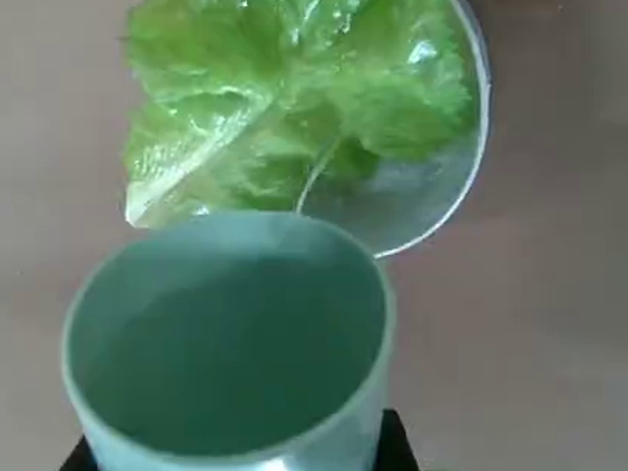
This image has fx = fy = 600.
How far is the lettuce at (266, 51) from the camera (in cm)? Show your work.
Actual size ≈ 11.0 cm
Opposite edges: (125, 51), (476, 51)
Apparent size = 476 - 125 = 351 px
Distance from the camera = focal length * actual size / apparent size = 600 * 11.0 / 351 = 18.8 cm
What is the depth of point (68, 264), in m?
0.42
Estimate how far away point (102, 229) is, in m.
0.38
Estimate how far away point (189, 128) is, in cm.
21.8
